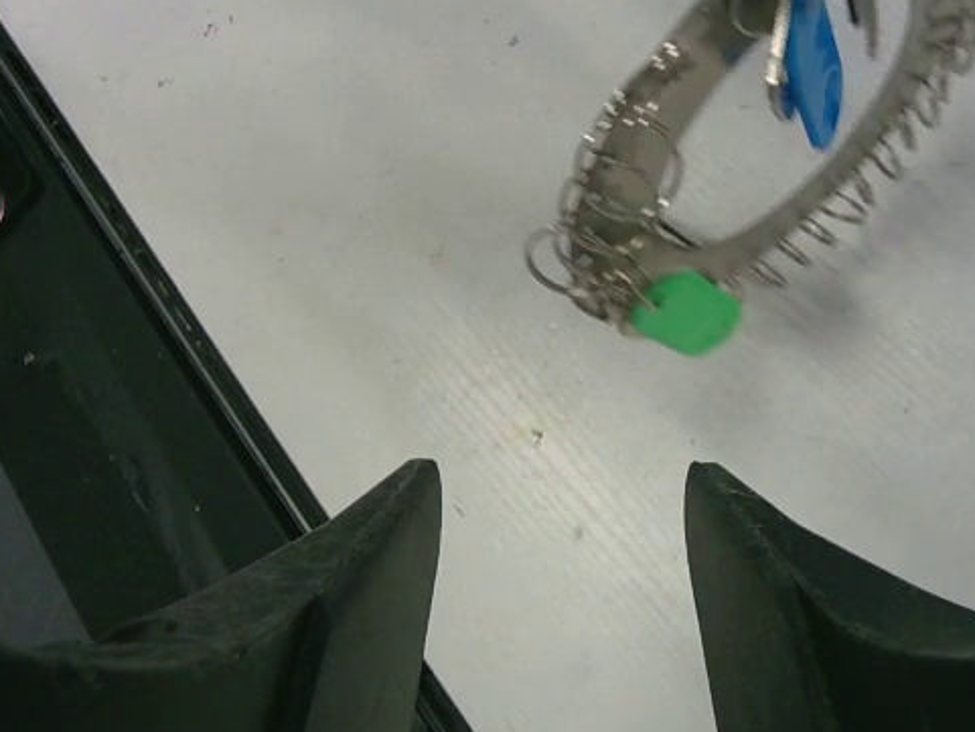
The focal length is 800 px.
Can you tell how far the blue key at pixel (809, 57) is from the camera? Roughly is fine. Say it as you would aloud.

sixteen centimetres

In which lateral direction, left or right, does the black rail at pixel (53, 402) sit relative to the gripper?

left

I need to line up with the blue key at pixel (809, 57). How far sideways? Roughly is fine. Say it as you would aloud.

five centimetres to the right

